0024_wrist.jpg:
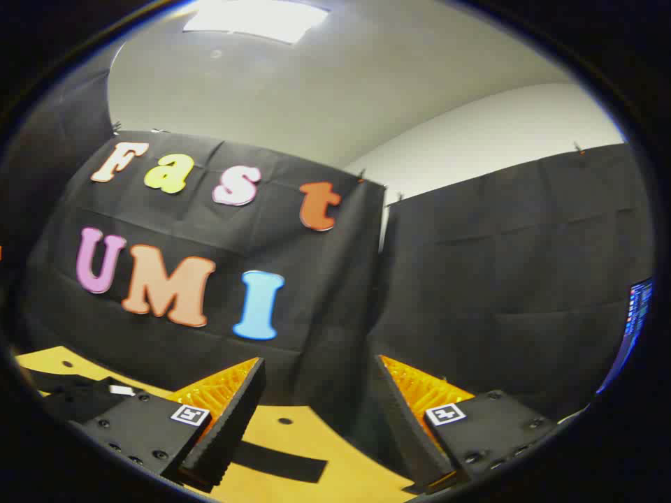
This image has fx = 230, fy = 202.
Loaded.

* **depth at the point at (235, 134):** 207.0 centimetres
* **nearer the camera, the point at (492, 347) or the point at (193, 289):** The point at (492, 347)
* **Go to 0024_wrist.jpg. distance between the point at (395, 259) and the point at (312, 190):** 52.5 centimetres
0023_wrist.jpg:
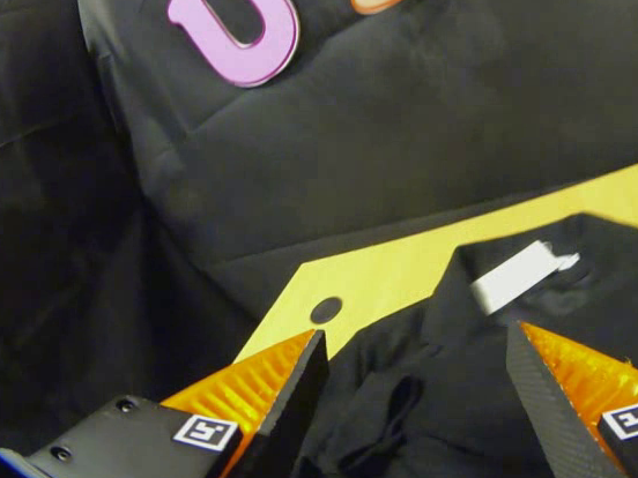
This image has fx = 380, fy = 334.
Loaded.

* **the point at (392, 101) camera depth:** 50.6 centimetres
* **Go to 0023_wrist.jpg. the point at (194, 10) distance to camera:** 55.4 centimetres
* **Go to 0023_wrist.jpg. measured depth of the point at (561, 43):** 33.3 centimetres
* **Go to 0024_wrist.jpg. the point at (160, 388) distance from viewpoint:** 51.2 centimetres
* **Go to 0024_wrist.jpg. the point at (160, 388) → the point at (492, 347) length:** 119.8 centimetres
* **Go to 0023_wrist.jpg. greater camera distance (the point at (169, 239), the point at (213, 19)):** The point at (169, 239)
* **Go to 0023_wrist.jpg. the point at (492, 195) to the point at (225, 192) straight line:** 54.7 centimetres
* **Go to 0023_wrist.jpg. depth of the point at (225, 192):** 81.1 centimetres
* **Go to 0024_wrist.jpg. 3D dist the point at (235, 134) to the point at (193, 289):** 220.1 centimetres
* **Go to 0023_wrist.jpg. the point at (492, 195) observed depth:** 53.4 centimetres
